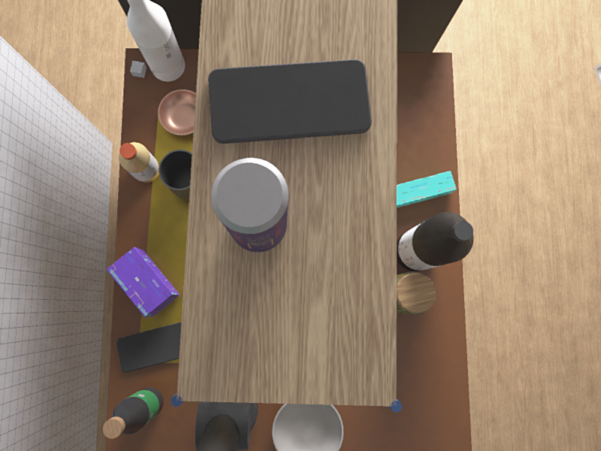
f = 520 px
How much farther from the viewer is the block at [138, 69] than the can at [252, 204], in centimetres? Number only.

78.9

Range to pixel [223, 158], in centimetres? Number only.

49.7

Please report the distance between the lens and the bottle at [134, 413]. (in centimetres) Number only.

90.2

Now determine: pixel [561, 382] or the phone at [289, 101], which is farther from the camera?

pixel [561, 382]

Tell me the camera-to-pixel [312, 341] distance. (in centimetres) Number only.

47.4

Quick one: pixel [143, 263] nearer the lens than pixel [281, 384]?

no

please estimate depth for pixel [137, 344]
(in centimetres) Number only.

107.1

